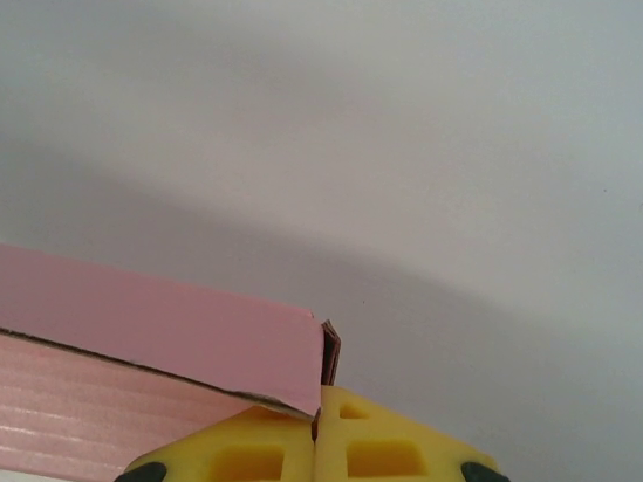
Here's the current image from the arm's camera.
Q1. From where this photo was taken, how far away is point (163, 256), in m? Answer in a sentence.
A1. The depth of point (163, 256) is 0.214 meters.

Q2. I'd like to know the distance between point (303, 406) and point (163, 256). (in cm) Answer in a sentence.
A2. Measured in 3D, the distance from point (303, 406) to point (163, 256) is 15.8 centimeters.

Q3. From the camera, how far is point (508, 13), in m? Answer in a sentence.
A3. In this image, the depth of point (508, 13) is roughly 0.282 meters.

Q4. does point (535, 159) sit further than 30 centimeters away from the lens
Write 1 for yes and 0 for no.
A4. 0

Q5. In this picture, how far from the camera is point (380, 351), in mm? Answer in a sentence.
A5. The camera is separated from point (380, 351) by 200 millimeters.

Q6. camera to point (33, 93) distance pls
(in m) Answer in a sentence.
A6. The depth of point (33, 93) is 0.250 meters.

